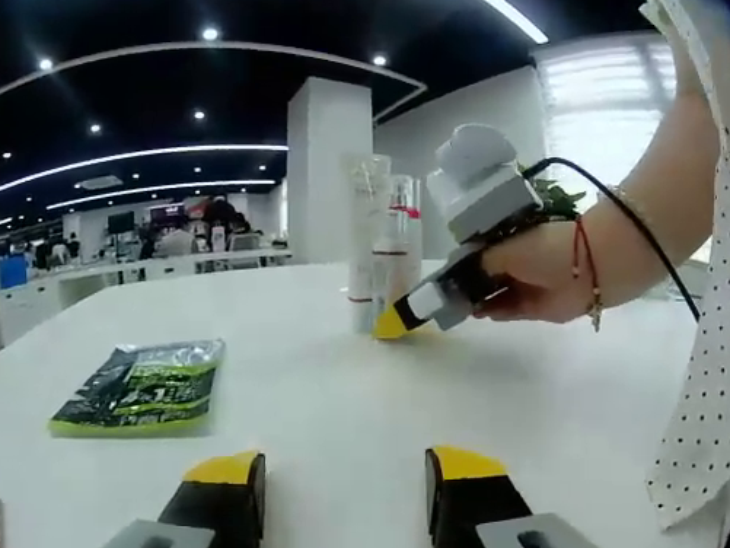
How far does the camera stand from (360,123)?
2882 millimetres

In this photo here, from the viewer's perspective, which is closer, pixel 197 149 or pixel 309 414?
pixel 309 414

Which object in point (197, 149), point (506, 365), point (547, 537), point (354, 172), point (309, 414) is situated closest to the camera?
point (547, 537)

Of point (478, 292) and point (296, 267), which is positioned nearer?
point (478, 292)

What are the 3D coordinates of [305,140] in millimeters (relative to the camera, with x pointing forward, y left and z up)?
(2752, 549, 1303)

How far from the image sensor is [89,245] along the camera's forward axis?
4217mm

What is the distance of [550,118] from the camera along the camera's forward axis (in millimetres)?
1969

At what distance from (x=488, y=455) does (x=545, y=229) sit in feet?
0.470

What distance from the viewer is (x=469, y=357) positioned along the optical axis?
0.241m

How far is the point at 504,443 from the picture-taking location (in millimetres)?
125

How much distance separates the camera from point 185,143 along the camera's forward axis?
3.842 meters

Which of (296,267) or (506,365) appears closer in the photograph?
(506,365)

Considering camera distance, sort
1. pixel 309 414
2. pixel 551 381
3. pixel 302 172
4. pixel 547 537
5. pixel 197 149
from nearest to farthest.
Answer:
pixel 547 537
pixel 309 414
pixel 551 381
pixel 302 172
pixel 197 149

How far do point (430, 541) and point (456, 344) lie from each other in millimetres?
212

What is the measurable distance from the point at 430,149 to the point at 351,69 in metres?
1.187

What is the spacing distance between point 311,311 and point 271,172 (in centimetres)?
558.0

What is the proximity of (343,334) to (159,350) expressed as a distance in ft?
0.597

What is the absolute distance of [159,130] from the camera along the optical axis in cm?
321.8

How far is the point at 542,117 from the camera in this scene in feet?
6.564

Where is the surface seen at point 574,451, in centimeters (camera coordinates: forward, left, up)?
(10.9, -10.8, -8.3)

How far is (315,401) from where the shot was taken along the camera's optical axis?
0.171m

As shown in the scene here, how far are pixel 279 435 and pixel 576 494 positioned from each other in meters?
0.145

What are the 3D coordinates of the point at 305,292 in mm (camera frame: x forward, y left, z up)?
(537, 105, -32)
